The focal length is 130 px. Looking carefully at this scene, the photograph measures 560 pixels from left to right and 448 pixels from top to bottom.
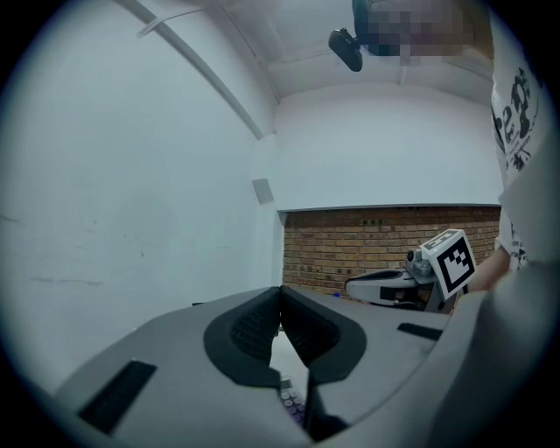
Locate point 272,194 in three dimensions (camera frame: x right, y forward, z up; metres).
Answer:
(-0.078, 1.233, 0.272)

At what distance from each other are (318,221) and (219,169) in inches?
39.39

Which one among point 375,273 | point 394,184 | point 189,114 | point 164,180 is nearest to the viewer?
point 375,273

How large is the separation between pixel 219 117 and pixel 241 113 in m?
0.30

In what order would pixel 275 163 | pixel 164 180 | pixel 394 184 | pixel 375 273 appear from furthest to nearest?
pixel 275 163, pixel 394 184, pixel 164 180, pixel 375 273

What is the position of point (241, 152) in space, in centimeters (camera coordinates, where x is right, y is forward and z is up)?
(-34.0, 105.3, 61.9)

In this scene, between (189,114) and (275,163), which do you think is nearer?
(189,114)

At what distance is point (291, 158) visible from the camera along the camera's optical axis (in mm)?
1343

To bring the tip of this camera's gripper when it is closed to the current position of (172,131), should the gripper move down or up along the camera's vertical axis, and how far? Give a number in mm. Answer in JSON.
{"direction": "up", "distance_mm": 539}

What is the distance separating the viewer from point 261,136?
126.5 cm

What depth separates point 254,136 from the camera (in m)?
1.22

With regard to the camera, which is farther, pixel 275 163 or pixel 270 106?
pixel 270 106

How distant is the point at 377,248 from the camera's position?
1047 millimetres

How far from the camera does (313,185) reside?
1209 millimetres

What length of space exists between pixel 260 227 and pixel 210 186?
60.7 cm

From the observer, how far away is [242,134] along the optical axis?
105.2 cm

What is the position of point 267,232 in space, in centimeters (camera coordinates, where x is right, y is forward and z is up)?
(-12.5, 122.2, -8.5)

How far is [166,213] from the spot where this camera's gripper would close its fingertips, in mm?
693

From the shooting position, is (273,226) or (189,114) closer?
(189,114)

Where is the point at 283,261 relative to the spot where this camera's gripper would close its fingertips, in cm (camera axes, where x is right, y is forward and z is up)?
(1.6, 124.9, -34.7)

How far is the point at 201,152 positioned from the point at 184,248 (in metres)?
0.58

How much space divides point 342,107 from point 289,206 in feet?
4.78

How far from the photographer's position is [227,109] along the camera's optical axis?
84.4cm

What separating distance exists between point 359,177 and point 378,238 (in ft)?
1.95

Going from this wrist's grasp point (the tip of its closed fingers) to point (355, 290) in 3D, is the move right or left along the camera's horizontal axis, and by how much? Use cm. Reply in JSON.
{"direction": "right", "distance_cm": 11.0}

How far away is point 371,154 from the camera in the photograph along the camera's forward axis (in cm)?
105.3

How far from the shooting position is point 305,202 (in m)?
1.21
